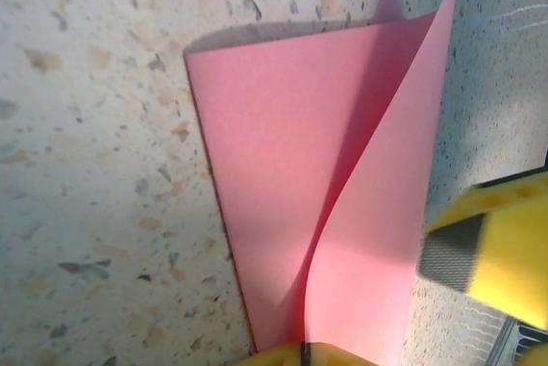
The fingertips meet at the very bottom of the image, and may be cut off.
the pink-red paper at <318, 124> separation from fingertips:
58 millimeters
